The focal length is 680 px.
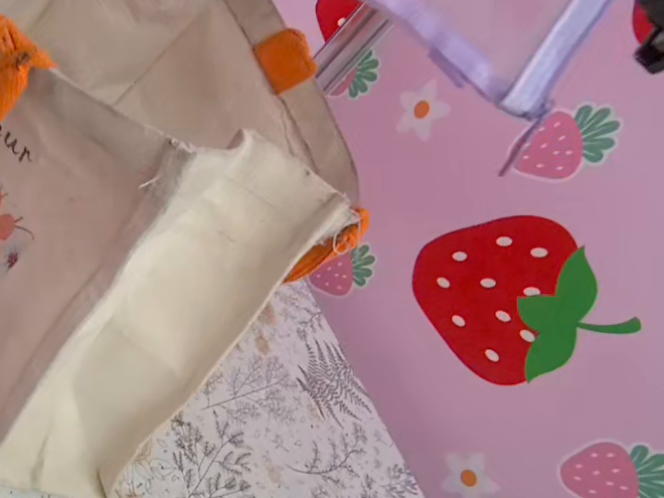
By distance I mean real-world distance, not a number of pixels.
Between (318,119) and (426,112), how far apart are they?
383 mm

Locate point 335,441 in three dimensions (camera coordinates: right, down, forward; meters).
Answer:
(-0.001, 0.184, 0.694)

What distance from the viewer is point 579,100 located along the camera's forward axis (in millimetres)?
781

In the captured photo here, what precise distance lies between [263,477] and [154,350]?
234mm

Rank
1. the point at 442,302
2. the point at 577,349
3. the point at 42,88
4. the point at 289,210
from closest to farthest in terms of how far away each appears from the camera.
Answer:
1. the point at 42,88
2. the point at 289,210
3. the point at 577,349
4. the point at 442,302

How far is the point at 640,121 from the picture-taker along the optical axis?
75.4 cm

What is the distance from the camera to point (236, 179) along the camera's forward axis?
351 mm

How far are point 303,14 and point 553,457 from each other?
0.53 m

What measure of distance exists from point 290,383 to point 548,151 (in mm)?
345

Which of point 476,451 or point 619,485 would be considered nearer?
point 619,485

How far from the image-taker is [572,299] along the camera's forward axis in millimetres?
766

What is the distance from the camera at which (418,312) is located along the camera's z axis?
838 mm

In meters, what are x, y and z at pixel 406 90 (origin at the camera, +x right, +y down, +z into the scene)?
(0.074, -0.168, 0.869)

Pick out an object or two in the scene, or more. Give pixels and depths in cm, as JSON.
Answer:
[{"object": "canvas bag", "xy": [112, 295], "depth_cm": 31.6}]

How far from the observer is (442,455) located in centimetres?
81.1

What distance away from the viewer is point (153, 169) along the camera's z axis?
0.29 meters

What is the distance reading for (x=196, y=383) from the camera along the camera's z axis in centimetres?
39.4

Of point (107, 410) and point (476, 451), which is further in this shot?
point (476, 451)
